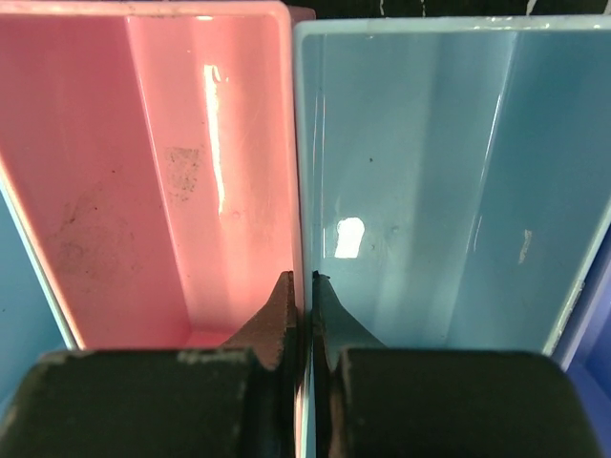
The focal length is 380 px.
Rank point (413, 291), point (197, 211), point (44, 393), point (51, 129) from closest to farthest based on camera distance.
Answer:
point (44, 393) → point (51, 129) → point (197, 211) → point (413, 291)

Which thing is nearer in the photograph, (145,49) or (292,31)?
(292,31)

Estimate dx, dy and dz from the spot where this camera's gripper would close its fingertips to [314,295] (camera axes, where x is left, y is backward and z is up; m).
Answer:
(-0.003, 0.032, 0.000)

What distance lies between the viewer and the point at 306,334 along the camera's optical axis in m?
0.095

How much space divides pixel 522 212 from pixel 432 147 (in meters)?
0.047

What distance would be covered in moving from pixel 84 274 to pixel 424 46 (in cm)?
16.0

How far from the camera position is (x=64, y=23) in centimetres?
12.7

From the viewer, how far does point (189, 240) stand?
0.636ft

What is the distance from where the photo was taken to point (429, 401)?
31 millimetres

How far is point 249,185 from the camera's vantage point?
0.571 ft

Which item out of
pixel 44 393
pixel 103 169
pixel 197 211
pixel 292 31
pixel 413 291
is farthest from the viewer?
pixel 413 291

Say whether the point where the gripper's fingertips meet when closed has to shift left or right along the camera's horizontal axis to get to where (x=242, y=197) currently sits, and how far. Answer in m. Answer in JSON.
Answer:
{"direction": "left", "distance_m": 0.030}

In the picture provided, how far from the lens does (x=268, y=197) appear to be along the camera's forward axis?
0.176m

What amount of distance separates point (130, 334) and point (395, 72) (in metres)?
0.163

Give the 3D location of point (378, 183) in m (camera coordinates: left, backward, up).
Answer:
(-0.033, -0.179, 0.024)

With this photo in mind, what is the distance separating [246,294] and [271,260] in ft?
0.094

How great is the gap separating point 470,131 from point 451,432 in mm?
158

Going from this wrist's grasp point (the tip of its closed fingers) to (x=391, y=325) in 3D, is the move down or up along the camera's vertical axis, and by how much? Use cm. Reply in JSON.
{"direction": "down", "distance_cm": 3.5}

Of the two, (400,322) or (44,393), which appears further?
(400,322)

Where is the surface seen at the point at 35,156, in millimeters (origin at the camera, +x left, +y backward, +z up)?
(92, -124, 26)

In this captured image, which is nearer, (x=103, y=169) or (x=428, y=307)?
(x=103, y=169)

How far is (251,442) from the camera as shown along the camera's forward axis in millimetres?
41

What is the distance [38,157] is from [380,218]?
14.3 centimetres

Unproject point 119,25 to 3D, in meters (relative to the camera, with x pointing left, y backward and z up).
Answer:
(0.075, -0.147, 0.083)

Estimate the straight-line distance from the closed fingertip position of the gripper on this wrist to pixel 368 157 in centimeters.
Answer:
6.6

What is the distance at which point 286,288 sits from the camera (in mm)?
123

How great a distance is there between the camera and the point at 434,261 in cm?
19.7
